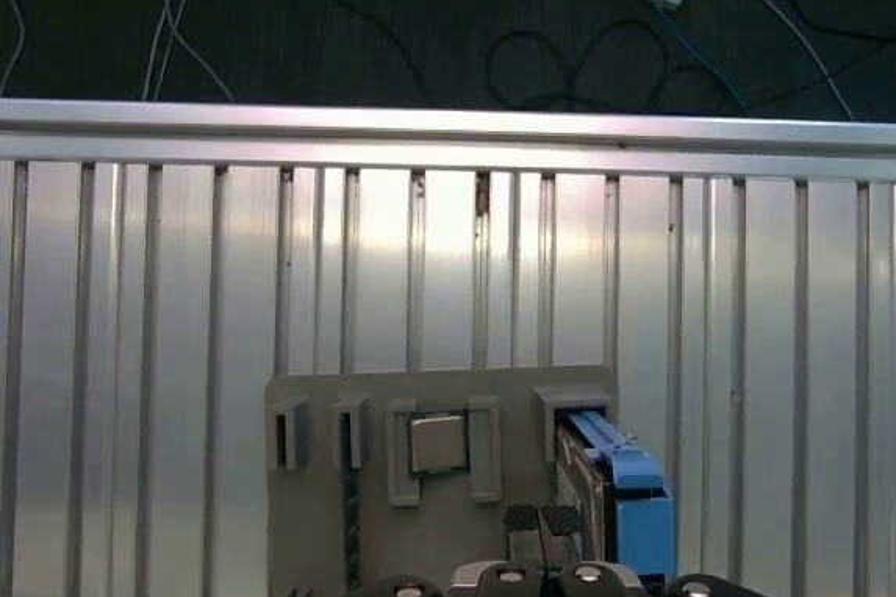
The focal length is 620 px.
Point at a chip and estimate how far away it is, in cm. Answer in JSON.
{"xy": [440, 444], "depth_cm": 35.7}
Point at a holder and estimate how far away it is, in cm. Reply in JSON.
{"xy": [329, 536], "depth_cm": 36.2}
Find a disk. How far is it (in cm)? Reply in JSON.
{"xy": [620, 486], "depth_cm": 21.3}
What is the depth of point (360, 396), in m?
0.363
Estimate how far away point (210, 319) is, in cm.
37.3
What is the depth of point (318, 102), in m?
1.216
